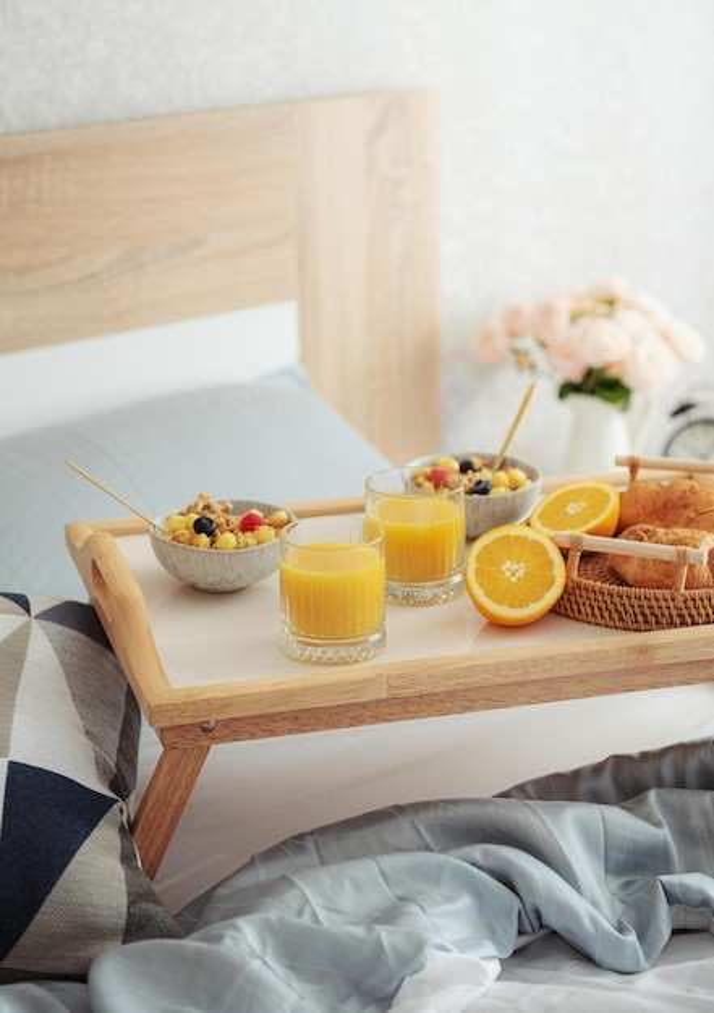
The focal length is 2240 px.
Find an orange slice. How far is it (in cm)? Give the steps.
Position in the image: (514, 575)
Edges: (507, 625), (520, 525)
Size in pixels = √((520 − 507)² + (625 − 525)²) = 101 px
True size ≈ 7.8 cm
Distance = focal length × true size / size in pixels = 2240 × 7.8 / 101 = 173.0 cm
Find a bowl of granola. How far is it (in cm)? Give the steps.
Position in the image: (219, 542)
Edges: (153, 547), (293, 520)
Size in pixels = √((293 − 153)² + (547 − 520)²) = 143 px
True size ≈ 11.4 cm
Distance = focal length × true size / size in pixels = 2240 × 11.4 / 143 = 178.6 cm
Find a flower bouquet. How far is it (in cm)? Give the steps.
Position in the image: (595, 342)
Edges: (476, 335), (705, 348)
Size in pixels = √((705 − 476)² + (348 − 335)²) = 229 px
True size ≈ 26.9 cm
Distance = focal length × true size / size in pixels = 2240 × 26.9 / 229 = 263.1 cm
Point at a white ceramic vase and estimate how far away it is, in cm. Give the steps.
Position in the image: (603, 432)
Edges: (564, 457), (653, 406)
Size in pixels = √((653 − 564)² + (457 − 406)²) = 103 px
True size ≈ 12.4 cm
Distance = focal length × true size / size in pixels = 2240 × 12.4 / 103 = 269.7 cm
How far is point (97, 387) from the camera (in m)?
2.333
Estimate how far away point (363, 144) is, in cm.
254.0
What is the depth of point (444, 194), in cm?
267.8
